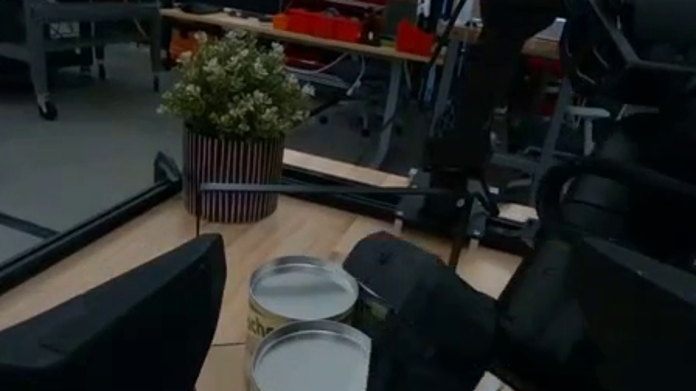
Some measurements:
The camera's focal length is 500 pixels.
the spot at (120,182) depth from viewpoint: 269.6 centimetres
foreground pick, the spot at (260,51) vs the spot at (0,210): the spot at (260,51)
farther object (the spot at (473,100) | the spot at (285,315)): the spot at (473,100)
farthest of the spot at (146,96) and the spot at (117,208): the spot at (146,96)
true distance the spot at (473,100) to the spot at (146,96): 413.1 centimetres
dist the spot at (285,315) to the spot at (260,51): 41.7 centimetres
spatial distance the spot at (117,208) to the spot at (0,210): 208.9 centimetres
